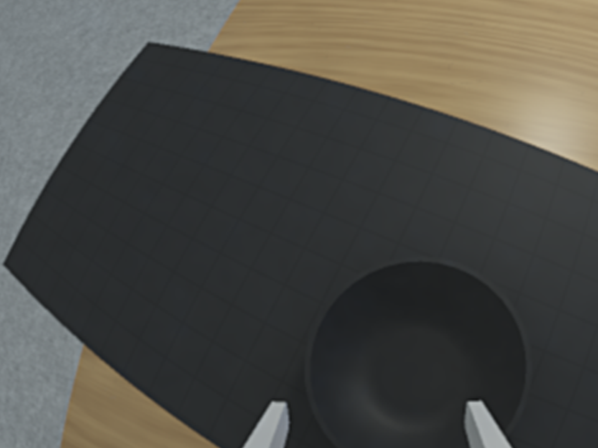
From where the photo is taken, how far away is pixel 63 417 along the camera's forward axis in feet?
3.885

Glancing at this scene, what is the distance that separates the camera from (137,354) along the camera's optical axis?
27.5cm

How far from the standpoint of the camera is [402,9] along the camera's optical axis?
33.8 cm

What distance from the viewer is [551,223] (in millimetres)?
233

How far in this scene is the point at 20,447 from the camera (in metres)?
1.190

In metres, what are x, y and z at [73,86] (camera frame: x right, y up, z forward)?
(-1.105, 0.659, 1.843)

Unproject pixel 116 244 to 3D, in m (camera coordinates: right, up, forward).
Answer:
(-0.142, -0.014, 0.316)

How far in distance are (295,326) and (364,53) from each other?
8.53 inches

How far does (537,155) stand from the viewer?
253 millimetres

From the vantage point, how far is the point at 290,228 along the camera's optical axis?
28.0 cm

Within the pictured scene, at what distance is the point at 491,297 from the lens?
0.661ft

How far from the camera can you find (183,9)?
6.009 ft

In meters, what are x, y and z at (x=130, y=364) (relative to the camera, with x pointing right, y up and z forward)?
(-0.118, -0.093, 0.274)
